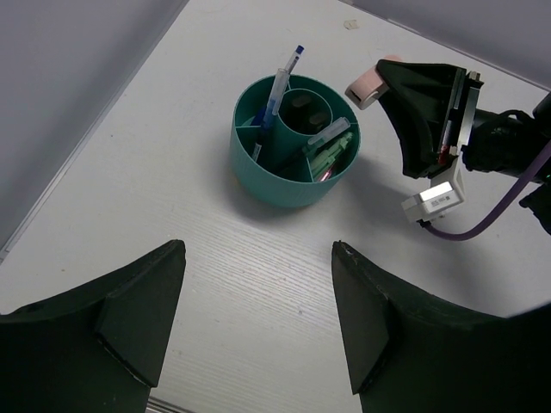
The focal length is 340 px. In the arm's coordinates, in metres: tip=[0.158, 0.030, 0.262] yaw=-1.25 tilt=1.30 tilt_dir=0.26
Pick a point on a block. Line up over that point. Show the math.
Block: pixel (370, 86)
Where the gripper would land: (215, 313)
Error right in the image ~ 0.137 m
Error up in the image ~ 0.217 m
Image right, in the arm's axes = (cos(yaw), sin(yaw)) = (cos(-1.25), sin(-1.25)) = (0.315, -0.949)
Image up, in the arm's axes = (-sin(yaw), cos(yaw)) = (0.949, 0.315)
Move = error right * image right + error up * image up = 0.137 * (0.315, -0.949) + 0.217 * (0.949, 0.315) = (0.249, -0.062) m
New position = tip + move = (0.158, 0.030) + (0.249, -0.062) = (0.407, -0.032) m
Distance to move = sqrt(0.249**2 + (-0.062)**2) = 0.257 m
Lined up before moving (within 0.02 m)? 0.257 >= 0.02, so no
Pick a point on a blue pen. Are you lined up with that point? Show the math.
Blue pen: pixel (280, 86)
Where the gripper would land: (215, 313)
Error right in the image ~ 0.039 m
Error up in the image ~ 0.197 m
Image right, in the arm's axes = (cos(yaw), sin(yaw)) = (cos(-1.25), sin(-1.25)) = (0.315, -0.949)
Image up, in the arm's axes = (-sin(yaw), cos(yaw)) = (0.949, 0.315)
Move = error right * image right + error up * image up = 0.039 * (0.315, -0.949) + 0.197 * (0.949, 0.315) = (0.199, 0.025) m
New position = tip + move = (0.158, 0.030) + (0.199, 0.025) = (0.357, 0.055) m
Distance to move = sqrt(0.199**2 + 0.025**2) = 0.201 m
Lined up (within 0.02 m)? 0.201 >= 0.02, so no
